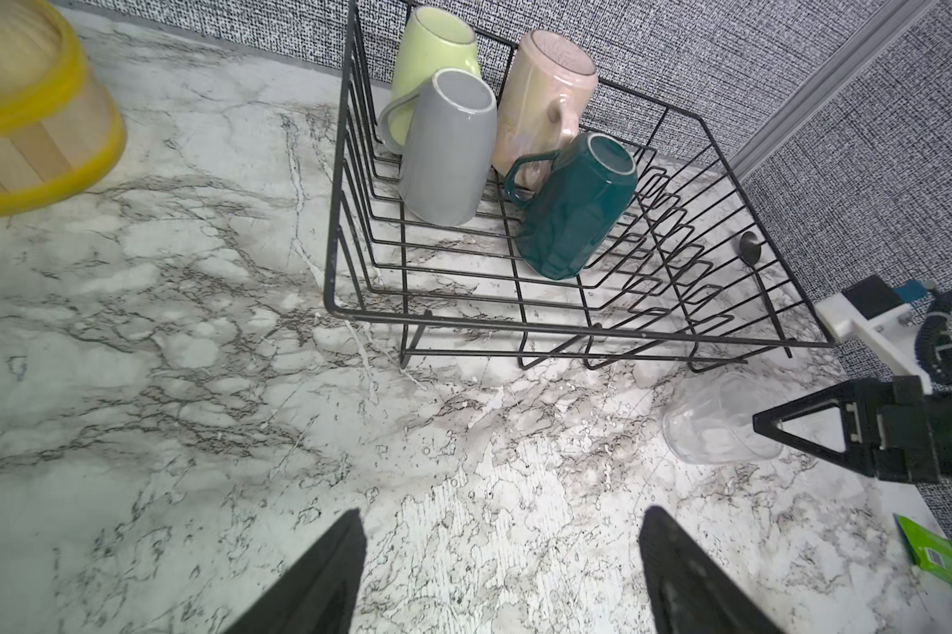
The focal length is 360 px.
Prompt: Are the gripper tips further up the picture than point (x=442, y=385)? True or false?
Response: False.

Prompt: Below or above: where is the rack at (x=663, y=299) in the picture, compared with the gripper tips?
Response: Above.

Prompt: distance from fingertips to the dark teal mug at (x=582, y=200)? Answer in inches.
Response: 10.2 inches.

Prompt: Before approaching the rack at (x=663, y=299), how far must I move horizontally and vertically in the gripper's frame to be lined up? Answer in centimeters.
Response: Right by 21.3 centimeters and down by 9.0 centimeters.

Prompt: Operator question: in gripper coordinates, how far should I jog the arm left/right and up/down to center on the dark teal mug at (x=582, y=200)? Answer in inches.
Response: Right by 2.8 inches and up by 1.6 inches.

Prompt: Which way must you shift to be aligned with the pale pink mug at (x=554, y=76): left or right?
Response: Right.

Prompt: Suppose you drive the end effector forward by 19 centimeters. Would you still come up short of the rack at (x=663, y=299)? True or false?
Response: True.

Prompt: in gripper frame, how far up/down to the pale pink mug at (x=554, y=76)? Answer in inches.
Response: Up by 5.1 inches.

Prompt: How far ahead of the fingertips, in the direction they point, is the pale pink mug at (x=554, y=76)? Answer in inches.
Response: 12.5 inches.

